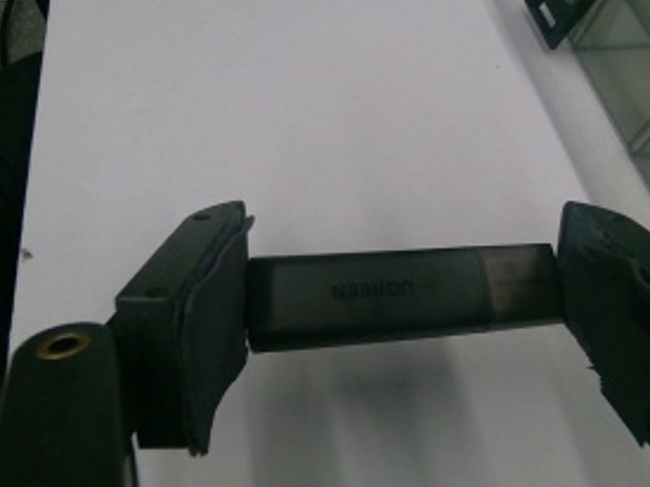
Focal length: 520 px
Give an estimate of the overall length of the dark card reader. (Unit: cm) Digits only.
5.3
how wide the dark card reader is? (Unit: cm) Digits only.
1.4
What's the z-distance of the dark card reader from the camera? (Unit: cm) Digits only.
8.4
